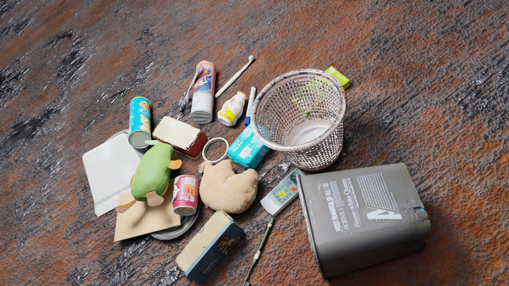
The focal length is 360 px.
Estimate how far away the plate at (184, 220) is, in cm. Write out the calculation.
Edges: (150, 235), (200, 200)
Real size across the line of sight ≈ 17.1 cm
Apparent size = √((200 - 150)² + (235 - 200)²) = 61 px
Depth = focal length · real size / apparent size = 360 · 17.1 / 61 = 100.9 cm
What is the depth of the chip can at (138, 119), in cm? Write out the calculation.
Edges: (140, 96), (139, 148)
Real size across the line of sight ≈ 17.3 cm
Apparent size = √((140 - 139)² + (148 - 96)²) = 52 px
Depth = focal length · real size / apparent size = 360 · 17.3 / 52 = 119.8 cm
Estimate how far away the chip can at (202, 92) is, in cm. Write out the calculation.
Edges: (206, 60), (201, 124)
Real size across the line of sight ≈ 20.9 cm
Apparent size = √((206 - 201)² + (124 - 60)²) = 64 px
Depth = focal length · real size / apparent size = 360 · 20.9 / 64 = 117.6 cm
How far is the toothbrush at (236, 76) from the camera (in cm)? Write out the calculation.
Edges: (253, 56), (215, 98)
Real size across the line of sight ≈ 18.9 cm
Apparent size = √((253 - 215)² + (98 - 56)²) = 57 px
Depth = focal length · real size / apparent size = 360 · 18.9 / 57 = 119.4 cm
